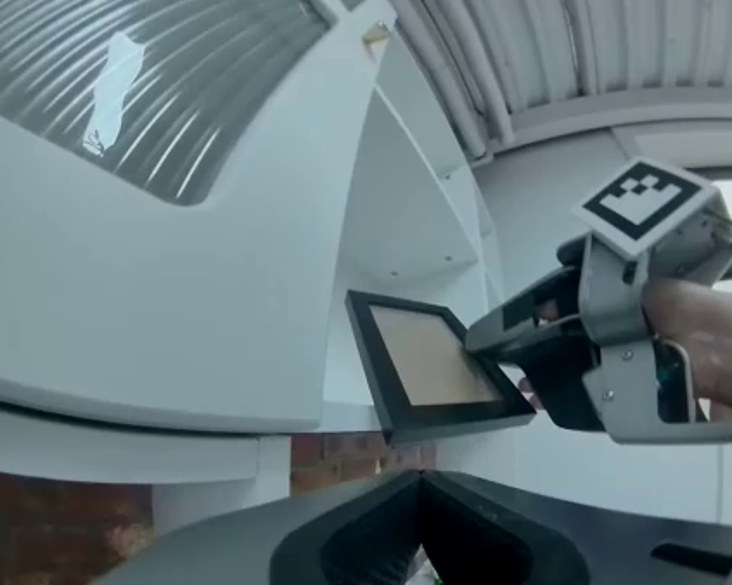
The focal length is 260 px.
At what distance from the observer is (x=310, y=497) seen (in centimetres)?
7.2

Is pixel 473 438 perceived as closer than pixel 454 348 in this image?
No

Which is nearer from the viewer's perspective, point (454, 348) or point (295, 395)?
point (295, 395)

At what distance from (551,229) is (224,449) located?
4.051 ft

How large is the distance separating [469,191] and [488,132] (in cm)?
94.8

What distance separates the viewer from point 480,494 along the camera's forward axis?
0.066 metres

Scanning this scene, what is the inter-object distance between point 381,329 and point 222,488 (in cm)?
14.6

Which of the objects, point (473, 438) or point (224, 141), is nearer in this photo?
point (224, 141)

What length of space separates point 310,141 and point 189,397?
0.122 meters

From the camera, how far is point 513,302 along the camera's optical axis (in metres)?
0.162

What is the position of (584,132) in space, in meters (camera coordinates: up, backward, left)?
(0.993, -1.112, -1.166)

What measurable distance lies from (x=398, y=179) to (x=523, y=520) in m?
0.387

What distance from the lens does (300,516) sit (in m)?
0.060

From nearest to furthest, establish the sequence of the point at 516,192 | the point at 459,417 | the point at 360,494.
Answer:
1. the point at 360,494
2. the point at 459,417
3. the point at 516,192

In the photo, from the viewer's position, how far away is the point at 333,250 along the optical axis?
12.0 cm

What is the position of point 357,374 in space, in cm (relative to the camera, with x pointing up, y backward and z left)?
(-16.2, -50.2, 2.0)

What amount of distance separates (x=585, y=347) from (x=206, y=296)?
0.184 metres

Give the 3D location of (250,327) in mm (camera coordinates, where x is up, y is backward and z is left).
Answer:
(-10, -80, 36)

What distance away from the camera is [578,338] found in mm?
120

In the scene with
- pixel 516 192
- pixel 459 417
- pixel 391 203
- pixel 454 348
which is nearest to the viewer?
pixel 459 417

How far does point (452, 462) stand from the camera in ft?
2.007

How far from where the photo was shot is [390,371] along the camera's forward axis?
0.519ft

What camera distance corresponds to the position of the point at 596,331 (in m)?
0.095
